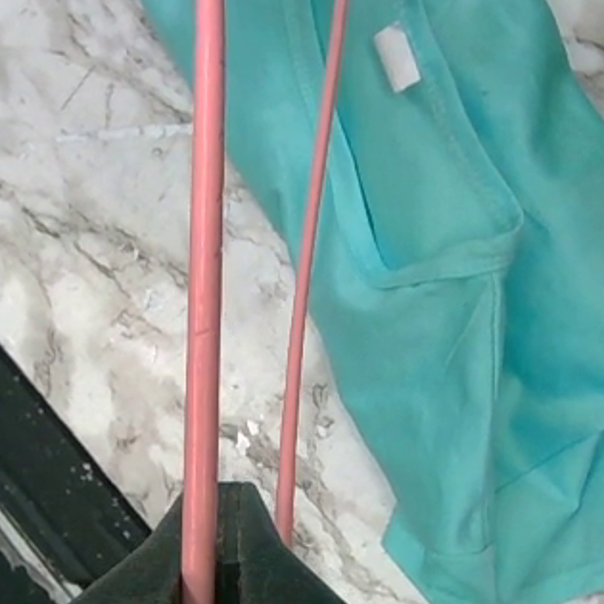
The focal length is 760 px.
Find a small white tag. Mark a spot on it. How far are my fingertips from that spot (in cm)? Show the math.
Where the fingertips would meet: pixel (218, 489), depth ≈ 14.9 cm
Small white tag: pixel (392, 43), depth ≈ 33.5 cm
Forward = object depth - fingertip depth = 33.5 - 14.9 = 18.6 cm
Right of the fingertips ≈ 6.9 cm
Down from the fingertips ≈ -17.6 cm
Straight-line distance = √(forward² + right² + down²) = √(18.6² + 6.9² + (-17.6)²) = 26.5 cm
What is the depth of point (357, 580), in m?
0.403
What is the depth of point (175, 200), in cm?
42.5
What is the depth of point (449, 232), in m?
0.328
